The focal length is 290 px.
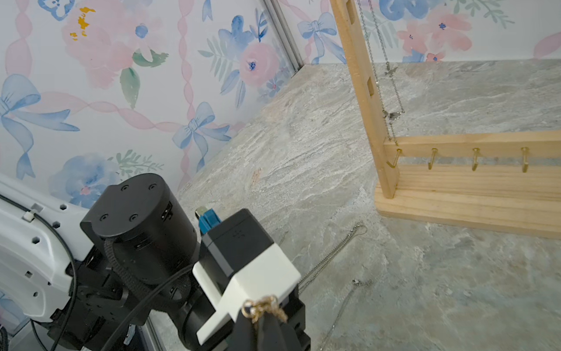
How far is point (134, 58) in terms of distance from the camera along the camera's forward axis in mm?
663

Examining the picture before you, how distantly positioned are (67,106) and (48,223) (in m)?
0.477

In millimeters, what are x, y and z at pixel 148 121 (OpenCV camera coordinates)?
(-340, -132, 726)

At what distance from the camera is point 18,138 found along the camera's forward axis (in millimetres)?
565

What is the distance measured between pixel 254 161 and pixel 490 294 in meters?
0.470

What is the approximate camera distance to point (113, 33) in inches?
24.49

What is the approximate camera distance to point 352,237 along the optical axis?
0.441m

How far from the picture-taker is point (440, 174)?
1.411ft

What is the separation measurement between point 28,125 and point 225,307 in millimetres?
671

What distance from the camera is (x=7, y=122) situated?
1.797 ft

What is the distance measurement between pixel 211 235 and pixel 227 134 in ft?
2.504

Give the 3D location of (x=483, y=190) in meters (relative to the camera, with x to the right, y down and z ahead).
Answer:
(0.252, 0.015, 0.388)

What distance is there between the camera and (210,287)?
0.161 metres

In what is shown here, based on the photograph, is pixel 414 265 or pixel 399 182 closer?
pixel 414 265

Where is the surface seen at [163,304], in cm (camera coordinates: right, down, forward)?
(-9.3, 9.4, 23.2)

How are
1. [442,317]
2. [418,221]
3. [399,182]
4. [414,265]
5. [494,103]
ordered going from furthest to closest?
[494,103] → [399,182] → [418,221] → [414,265] → [442,317]

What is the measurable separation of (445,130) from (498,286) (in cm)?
24.4

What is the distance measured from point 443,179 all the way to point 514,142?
112 mm

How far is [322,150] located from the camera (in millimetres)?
597

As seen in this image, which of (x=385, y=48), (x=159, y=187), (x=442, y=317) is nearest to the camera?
(x=159, y=187)

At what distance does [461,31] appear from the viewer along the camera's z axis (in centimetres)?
57.3

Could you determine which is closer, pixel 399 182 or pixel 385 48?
pixel 399 182

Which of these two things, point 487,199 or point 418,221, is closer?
point 487,199
